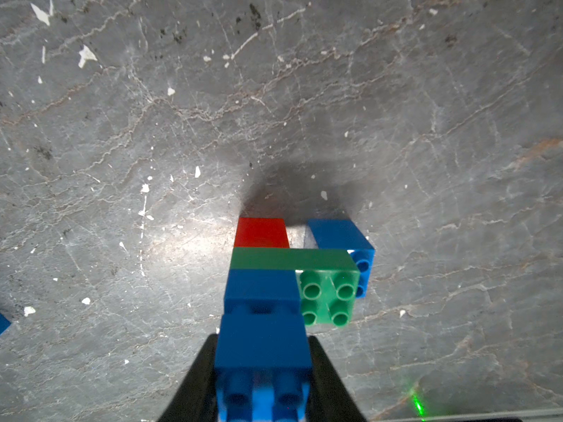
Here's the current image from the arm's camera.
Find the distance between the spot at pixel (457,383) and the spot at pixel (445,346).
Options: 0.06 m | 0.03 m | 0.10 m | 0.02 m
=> 0.06 m
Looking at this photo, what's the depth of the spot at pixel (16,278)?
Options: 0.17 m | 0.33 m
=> 0.17 m
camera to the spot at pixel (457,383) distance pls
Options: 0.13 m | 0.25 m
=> 0.25 m
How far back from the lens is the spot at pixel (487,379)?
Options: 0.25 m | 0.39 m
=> 0.25 m
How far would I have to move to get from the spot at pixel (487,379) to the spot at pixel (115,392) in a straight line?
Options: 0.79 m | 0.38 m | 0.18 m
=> 0.38 m
